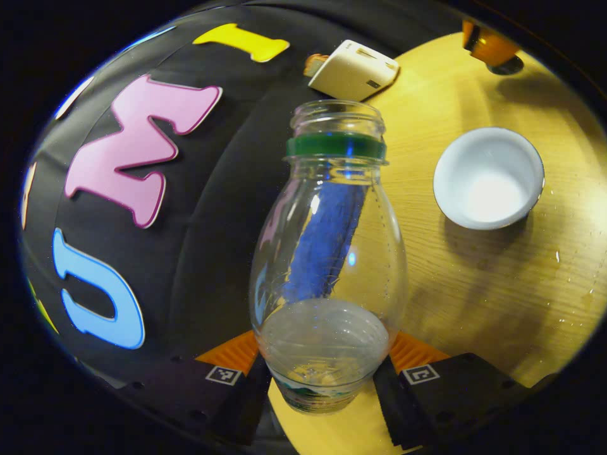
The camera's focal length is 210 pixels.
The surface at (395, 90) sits 0.327m from the camera.
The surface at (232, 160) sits 0.396m from the camera.
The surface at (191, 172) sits 0.357m from the camera.
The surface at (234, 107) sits 0.372m from the camera.
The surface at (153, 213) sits 0.324m from the camera.
